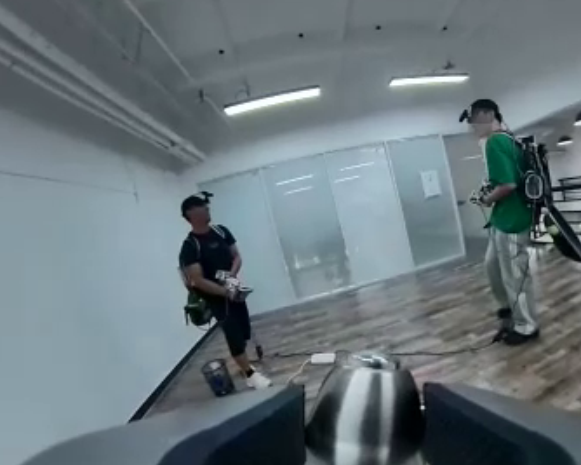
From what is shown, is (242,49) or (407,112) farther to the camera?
(407,112)

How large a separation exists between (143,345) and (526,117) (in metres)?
6.708

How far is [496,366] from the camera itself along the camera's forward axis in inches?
53.01

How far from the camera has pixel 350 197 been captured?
15.004 ft

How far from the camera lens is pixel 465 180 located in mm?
4316

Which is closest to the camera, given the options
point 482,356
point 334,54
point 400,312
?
point 482,356

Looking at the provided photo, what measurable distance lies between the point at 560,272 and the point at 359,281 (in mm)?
3230

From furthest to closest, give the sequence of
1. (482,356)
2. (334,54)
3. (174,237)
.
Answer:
(174,237) → (334,54) → (482,356)

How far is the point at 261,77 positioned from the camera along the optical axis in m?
4.125

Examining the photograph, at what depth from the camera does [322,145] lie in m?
4.629

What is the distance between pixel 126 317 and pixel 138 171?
6.570 ft

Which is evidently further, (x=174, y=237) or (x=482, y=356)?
(x=174, y=237)

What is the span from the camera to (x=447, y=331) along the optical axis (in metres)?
2.046

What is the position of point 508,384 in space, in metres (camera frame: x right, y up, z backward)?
(1.362, -0.996, -1.139)

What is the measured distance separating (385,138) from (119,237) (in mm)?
4362

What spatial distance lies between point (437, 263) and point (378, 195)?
68.32 inches

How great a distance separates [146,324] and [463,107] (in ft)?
20.903

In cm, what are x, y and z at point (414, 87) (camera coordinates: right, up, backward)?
(226.4, 290.5, -440.7)

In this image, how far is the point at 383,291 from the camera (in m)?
3.821

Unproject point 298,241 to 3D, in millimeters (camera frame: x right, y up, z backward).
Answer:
(132, -152, -4672)

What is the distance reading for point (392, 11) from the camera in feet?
9.677

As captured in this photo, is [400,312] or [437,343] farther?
[400,312]

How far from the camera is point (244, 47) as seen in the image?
3533 mm
